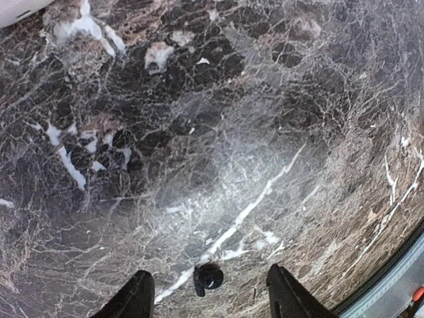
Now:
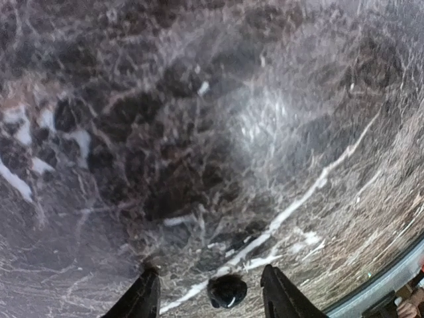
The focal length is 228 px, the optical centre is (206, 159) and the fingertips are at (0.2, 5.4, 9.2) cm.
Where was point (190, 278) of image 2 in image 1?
[180, 263]
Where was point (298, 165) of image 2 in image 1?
[249, 177]
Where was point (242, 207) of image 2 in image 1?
[215, 203]
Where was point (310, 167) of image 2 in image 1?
[257, 179]
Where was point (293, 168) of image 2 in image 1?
[245, 179]
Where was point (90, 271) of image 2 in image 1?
[109, 251]
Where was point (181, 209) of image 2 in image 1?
[177, 201]
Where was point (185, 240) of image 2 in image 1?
[178, 225]
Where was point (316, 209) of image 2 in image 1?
[268, 211]
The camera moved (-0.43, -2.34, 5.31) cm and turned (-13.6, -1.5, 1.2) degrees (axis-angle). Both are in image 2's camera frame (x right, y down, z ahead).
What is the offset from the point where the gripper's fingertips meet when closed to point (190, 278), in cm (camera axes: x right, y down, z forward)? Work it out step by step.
Match in image 1: (180, 263)
Lens distortion: large, but it has little effect on this depth
Without the rotation = (180, 263) rotated by (13.6, 1.5, -1.2) degrees = (189, 203)
Shift in y = 203 - 278 = -75 px
Pixels from centre = 203 - 159 = 44 px
Depth = (focal length × move down - pixels from centre × move ahead) / shift = (228 × (-2.34) - 44 × 5.31) / (-75) = (-533.52 - 233.64) / (-75) = -767.16 / (-75) = 10.2 cm
Right of the camera ≈ -0.8 cm
Down from the camera ≈ 5.9 cm
Offset = (right, down, depth) - fingertips = (-0.8, 5.9, 10.2) - (0.2, 5.4, 9.2) = (-1.0, 0.5, 1.0) cm
If I closed now, would that point be between the fingertips? maybe
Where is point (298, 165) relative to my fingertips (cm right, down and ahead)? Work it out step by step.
Match in image 1: (249, 177)
Lens distortion: small
Without the rotation = (249, 177) rotated by (13.6, 1.5, -1.2) degrees = (256, 121)
Shift in y = 121 - 165 = -44 px
Pixels from centre = 121 - 159 = -38 px
Depth = (focal length × move down - pixels from centre × move ahead) / shift = (228 × (-2.34) - (-38) × 5.31) / (-44) = (-533.52 - (-201.78)) / (-44) = -331.74 / (-44) = 7.5 cm
Right of the camera ≈ 3.2 cm
Down from the camera ≈ 0.2 cm
Offset = (right, down, depth) - fingertips = (3.2, 0.2, 7.5) - (0.2, 5.4, 9.2) = (3.0, -5.2, -1.7) cm
If I closed now, would that point be between the fingertips? no
